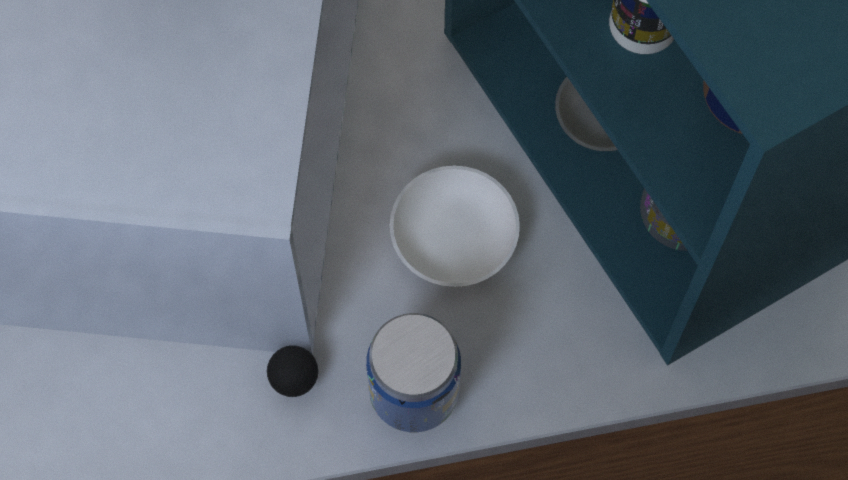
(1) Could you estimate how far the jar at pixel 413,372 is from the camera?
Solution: 1.27 m
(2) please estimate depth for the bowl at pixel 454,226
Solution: 1.41 m
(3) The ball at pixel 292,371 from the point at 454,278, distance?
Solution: 0.15 m
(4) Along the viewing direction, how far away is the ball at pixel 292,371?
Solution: 1.33 m
